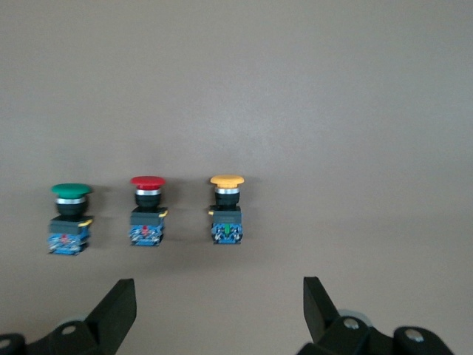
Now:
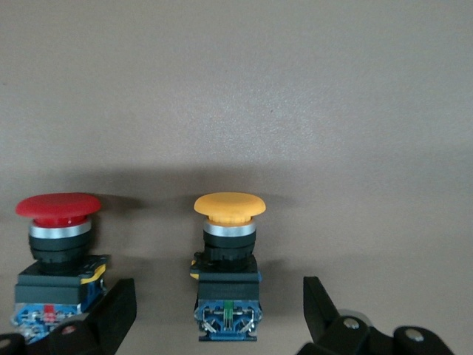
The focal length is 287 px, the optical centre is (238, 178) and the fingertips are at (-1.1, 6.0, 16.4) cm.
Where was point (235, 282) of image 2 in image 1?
[230, 215]
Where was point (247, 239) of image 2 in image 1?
[235, 195]
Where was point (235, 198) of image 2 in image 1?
[229, 176]
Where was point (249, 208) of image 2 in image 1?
[236, 180]
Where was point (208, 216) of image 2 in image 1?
[217, 184]
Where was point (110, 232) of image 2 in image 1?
[168, 196]
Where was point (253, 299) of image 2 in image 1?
[239, 223]
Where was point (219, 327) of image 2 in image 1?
[223, 237]
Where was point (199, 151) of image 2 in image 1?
[211, 155]
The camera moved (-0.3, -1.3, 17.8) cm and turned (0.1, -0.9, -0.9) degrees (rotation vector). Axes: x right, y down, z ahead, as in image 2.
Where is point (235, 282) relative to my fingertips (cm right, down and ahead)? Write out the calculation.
Same point in image 1: (230, 215)
Lens distortion: small
With the camera's turn undone = (230, 215) rotated by (-0.1, 0.9, 0.9) degrees = (234, 215)
Parallax in y = 215 − 282 = -67 px
Pixels from centre = 215 − 178 = 37 px
Depth = (focal length × move down − pixels from centre × move ahead) / parallax = (287 × (-1.3) − 37 × 17.8) / (-67) = (-373.1 − 658.6) / (-67) = -1031.7 / (-67) = 15.4 cm
Right of the camera = (x − centre x) × depth / focal length = (235 − 238) × 15.4 / 287 = -0.2 cm
Down from the camera = (y − centre y) × depth / focal length = (282 − 178) × 15.4 / 287 = 5.6 cm
From the fingertips = (right, down, depth) − fingertips = (-0.2, 5.6, 15.4) − (-1.1, 6.0, 16.4) = (0.9, -0.4, -1.0) cm
Between the fingers? yes
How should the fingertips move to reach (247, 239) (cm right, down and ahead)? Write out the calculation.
Same point in image 1: (235, 195)
Lens distortion: small
With the camera's turn undone = (235, 195) rotated by (-0.1, 0.9, 0.9) degrees = (239, 195)
Parallax in y = 195 − 239 = -44 px
Pixels from centre = 195 − 178 = 17 px
Depth = (focal length × move down − pixels from centre × move ahead) / parallax = (287 × (-1.3) − 17 × 17.8) / (-44) = (-373.1 − 302.6) / (-44) = -675.7 / (-44) = 15.4 cm
Right of the camera = (x − centre x) × depth / focal length = (247 − 238) × 15.4 / 287 = 0.5 cm
Down from the camera = (y − centre y) × depth / focal length = (239 − 178) × 15.4 / 287 = 3.3 cm
From the fingertips = (right, down, depth) − fingertips = (0.5, 3.3, 15.4) − (-1.1, 6.0, 16.4) = (1.6, -2.7, -1.0) cm
Between the fingers? no
